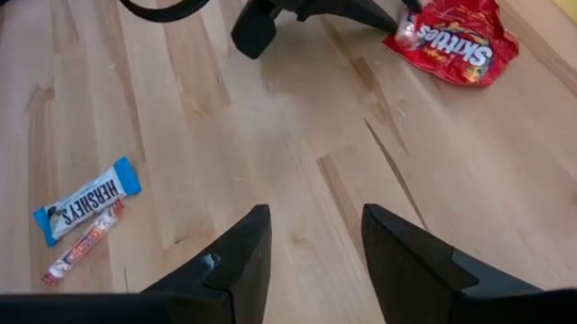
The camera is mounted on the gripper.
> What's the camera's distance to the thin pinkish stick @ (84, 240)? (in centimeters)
26.9 centimeters.
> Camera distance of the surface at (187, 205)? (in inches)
10.5 inches.
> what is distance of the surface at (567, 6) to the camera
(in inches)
9.2 inches.
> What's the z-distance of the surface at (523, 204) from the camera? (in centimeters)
19.9 centimeters.
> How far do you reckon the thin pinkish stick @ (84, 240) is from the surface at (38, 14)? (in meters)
0.330 meters.
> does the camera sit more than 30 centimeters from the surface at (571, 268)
No.
